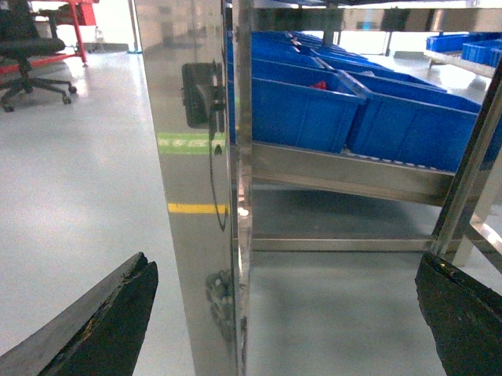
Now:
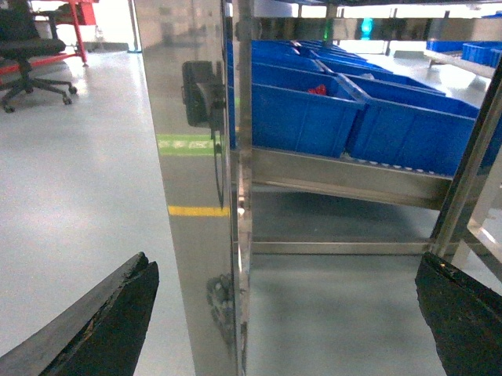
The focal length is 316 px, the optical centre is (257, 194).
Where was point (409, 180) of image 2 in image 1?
[411, 176]
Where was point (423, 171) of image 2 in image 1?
[425, 166]
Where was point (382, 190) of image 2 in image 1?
[383, 186]
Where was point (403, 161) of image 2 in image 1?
[405, 157]
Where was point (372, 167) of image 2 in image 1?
[374, 162]
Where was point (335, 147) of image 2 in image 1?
[336, 143]
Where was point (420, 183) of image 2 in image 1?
[422, 179]
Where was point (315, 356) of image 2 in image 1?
[316, 353]
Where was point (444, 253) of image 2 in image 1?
[446, 250]
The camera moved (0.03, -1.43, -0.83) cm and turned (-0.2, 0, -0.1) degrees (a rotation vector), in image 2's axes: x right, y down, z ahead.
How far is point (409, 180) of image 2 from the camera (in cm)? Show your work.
Match in image 1: (411, 176)
Lens distortion: small
With the camera's turn undone = (411, 176) rotated by (0.2, 0, 0.1) degrees = (411, 175)
Parallax in y = 175 − 180 = -5 px, too small to triangulate
Estimated depth ≈ 86.9 cm
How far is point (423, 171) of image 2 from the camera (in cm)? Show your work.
Match in image 1: (425, 166)
Lens distortion: small
With the camera's turn undone = (425, 166) rotated by (0.2, 0, 0.1) degrees = (425, 165)
Parallax in y = 165 − 171 = -6 px, too small to triangulate
Estimated depth ≈ 89.8 cm
